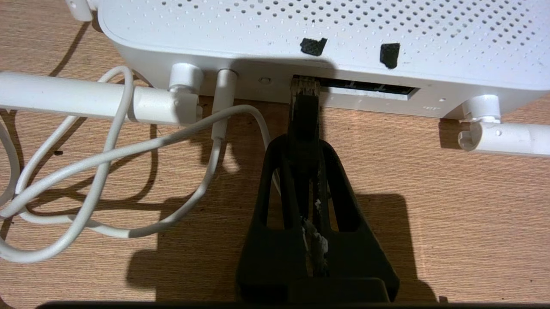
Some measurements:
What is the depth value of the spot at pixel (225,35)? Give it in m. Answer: roughly 0.098m
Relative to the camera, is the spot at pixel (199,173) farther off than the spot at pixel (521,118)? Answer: no
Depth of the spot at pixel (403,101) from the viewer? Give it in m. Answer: roughly 0.123m
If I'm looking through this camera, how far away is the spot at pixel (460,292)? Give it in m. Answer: roughly 0.121m
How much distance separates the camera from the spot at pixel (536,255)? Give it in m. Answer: roughly 0.128m
